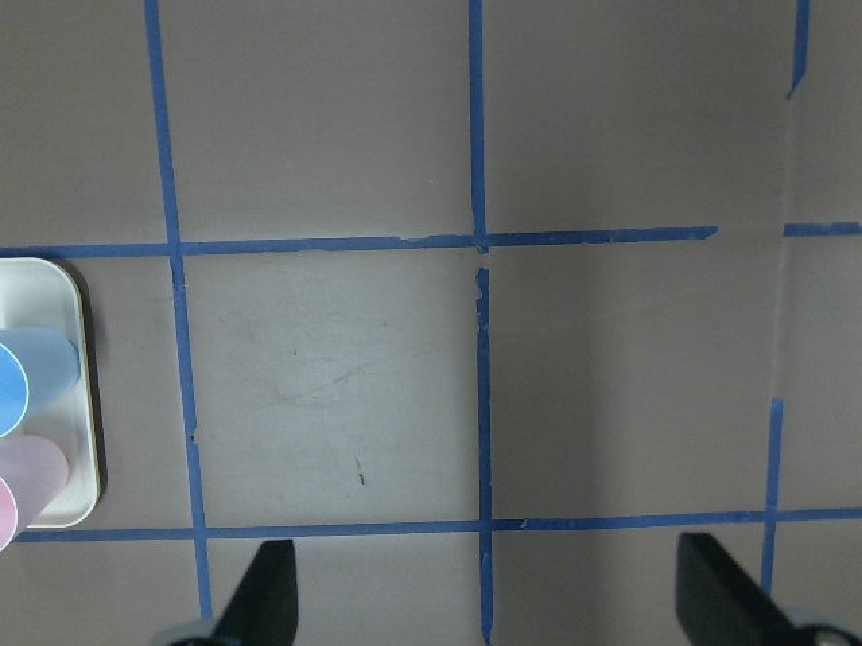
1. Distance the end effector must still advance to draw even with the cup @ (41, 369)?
30.0cm.
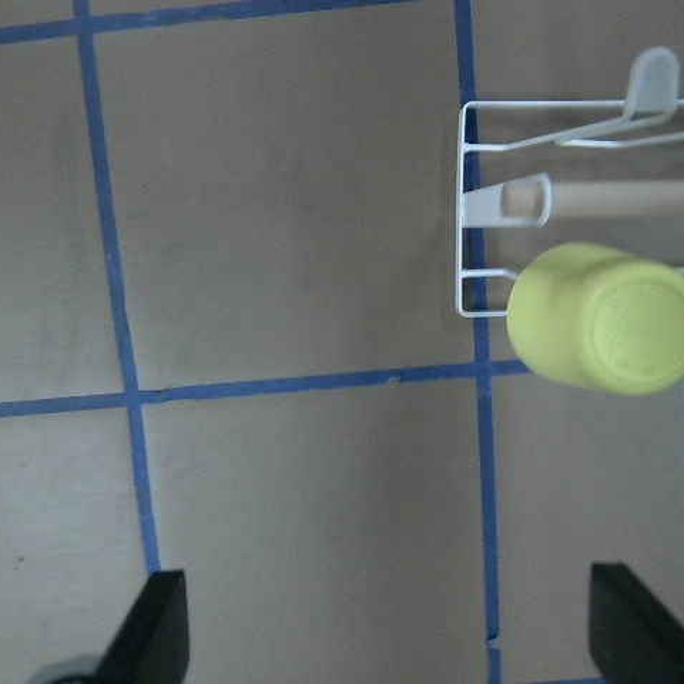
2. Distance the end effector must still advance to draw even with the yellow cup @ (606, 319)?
12.6cm.
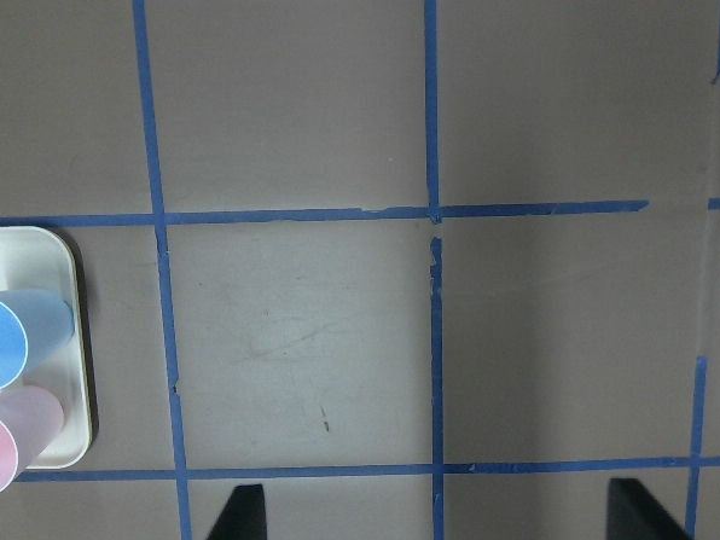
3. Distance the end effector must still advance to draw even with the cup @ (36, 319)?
30.1cm.
